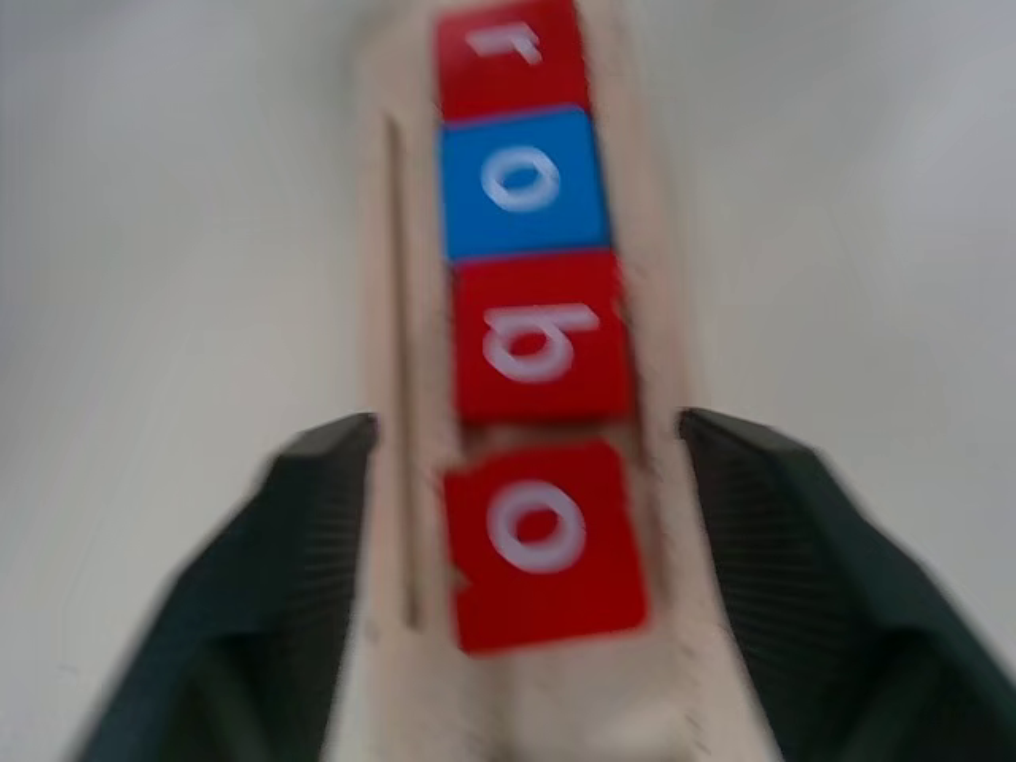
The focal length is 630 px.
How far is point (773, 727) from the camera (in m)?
0.073
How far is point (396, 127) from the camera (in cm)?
13.4
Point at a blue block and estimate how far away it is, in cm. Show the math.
Position in the image: (519, 175)
Opposite edges: (444, 191), (599, 176)
Span in pixels = √((599 − 444)² + (191 − 176)²) = 156 px
Physical span ≈ 2.9 cm
Depth = focal length × physical span ÷ span in pixels = 630 × 2.9 ÷ 156 = 11.7 cm
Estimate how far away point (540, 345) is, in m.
0.105
